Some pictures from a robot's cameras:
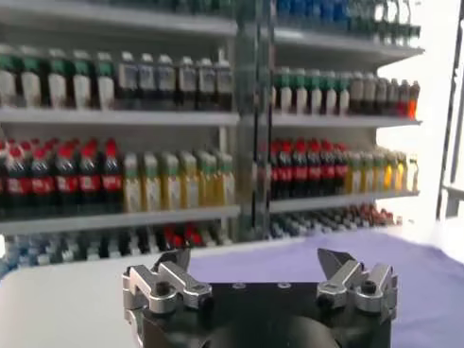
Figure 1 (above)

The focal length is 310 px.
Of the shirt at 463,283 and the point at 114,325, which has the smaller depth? Should be the point at 114,325.
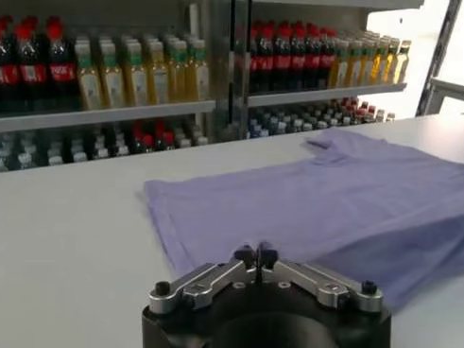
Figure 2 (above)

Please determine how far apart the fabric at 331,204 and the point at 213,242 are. approx 18.9 centimeters
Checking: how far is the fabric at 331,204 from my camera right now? The depth is 44.9 centimeters.
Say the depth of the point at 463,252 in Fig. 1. I'd say 57.2 centimeters.
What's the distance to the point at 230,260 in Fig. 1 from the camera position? It's 53.7 centimeters away.
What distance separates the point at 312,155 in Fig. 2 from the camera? About 59.2 centimeters.
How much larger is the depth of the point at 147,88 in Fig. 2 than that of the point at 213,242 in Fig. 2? Around 65.7 centimeters deeper.
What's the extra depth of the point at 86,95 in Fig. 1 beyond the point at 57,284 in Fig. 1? Just about 31.9 centimeters.
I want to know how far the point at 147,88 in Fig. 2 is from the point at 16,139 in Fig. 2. Around 49.7 centimeters, point to point.
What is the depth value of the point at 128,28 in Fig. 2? It's about 121.3 centimeters away.
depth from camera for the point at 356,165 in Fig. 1 Maybe 104.7 centimeters.
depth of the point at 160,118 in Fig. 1 It's roughly 82.4 centimeters from the lens.
